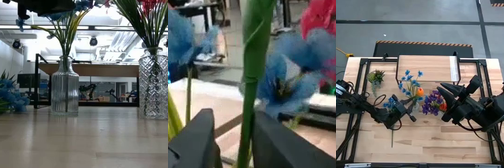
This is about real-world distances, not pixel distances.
Input: Kindly provide the distance between the spot at pixel (x=315, y=107) and the spot at pixel (x=321, y=160). Roughly is fine.
Output: 63 centimetres.
Input: What depth would a depth sensor at the camera report for the spot at pixel (x=315, y=107)? Roughly is fine.
Output: 69 centimetres.
Input: From where this photo was taken, how far away is the spot at pixel (x=321, y=160)? Roughly is fine.
Output: 7 centimetres.
Input: The spot at pixel (x=315, y=157) is how far from the camera? Roughly is fine.
Output: 7 centimetres.
Input: How far from the spot at pixel (x=329, y=98) is the spot at pixel (x=198, y=165)? Roughly is fine.
Output: 72 centimetres.
